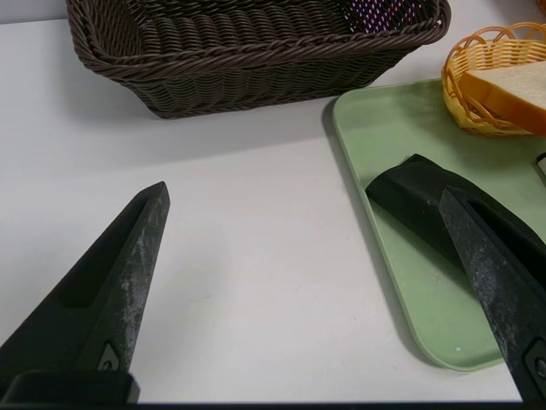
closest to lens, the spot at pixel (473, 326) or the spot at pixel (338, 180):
the spot at pixel (473, 326)
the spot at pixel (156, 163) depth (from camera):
13.1 inches
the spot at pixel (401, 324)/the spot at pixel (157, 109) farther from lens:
the spot at pixel (157, 109)
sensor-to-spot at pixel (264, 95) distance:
13.7 inches
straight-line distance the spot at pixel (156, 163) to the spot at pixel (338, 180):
6.5 inches
